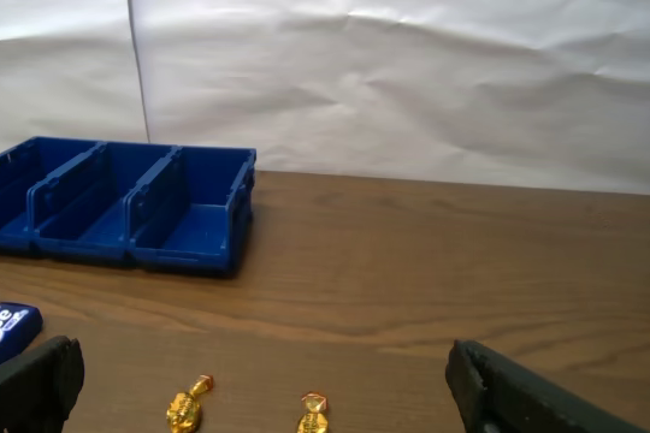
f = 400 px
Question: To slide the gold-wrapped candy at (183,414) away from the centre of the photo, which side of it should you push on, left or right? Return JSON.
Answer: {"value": "right"}

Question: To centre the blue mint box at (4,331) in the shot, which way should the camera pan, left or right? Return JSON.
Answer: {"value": "left"}

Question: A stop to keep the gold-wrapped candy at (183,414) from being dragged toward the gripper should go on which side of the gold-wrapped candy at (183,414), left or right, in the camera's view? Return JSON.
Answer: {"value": "right"}

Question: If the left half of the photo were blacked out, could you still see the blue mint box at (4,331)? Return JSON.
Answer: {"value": "no"}

